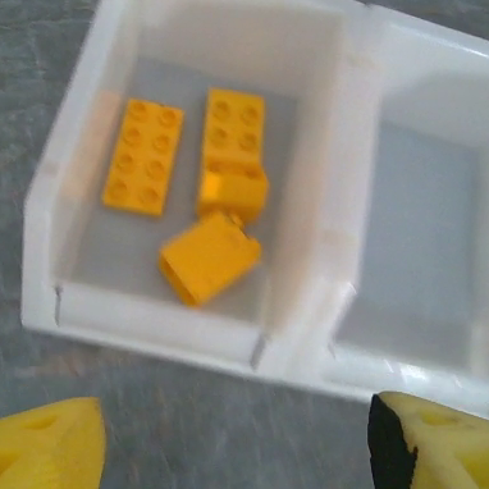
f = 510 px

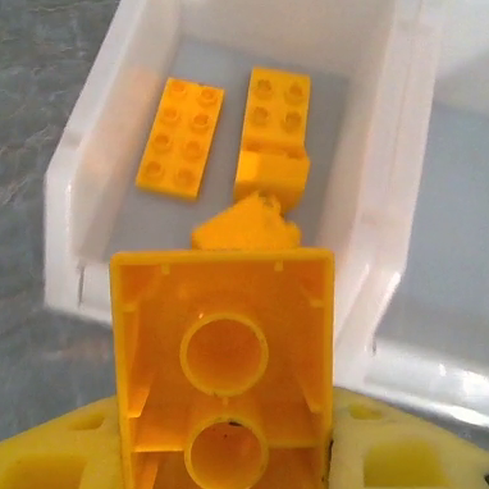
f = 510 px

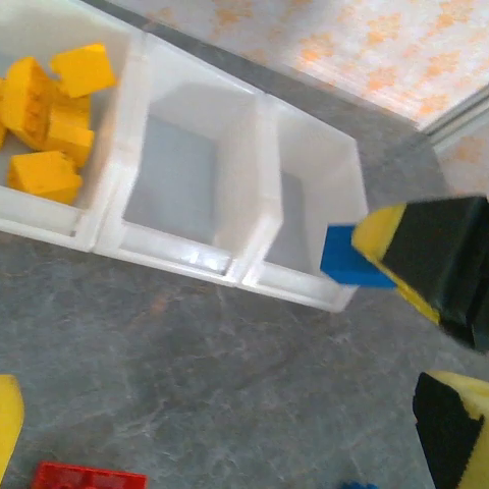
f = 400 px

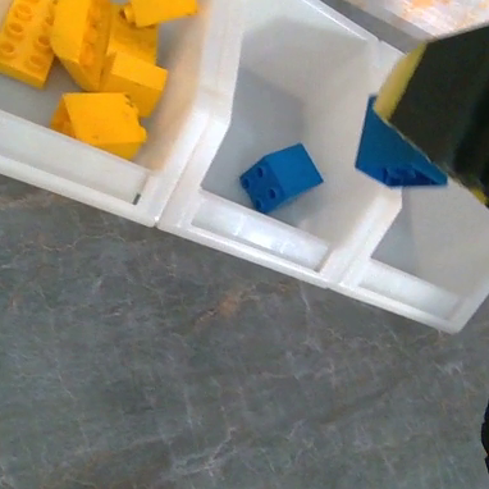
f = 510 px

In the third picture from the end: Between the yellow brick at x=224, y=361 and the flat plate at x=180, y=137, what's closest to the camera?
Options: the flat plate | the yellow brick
the yellow brick
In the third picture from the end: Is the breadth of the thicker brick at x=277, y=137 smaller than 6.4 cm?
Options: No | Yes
Yes
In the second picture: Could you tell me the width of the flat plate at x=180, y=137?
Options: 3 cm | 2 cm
3 cm
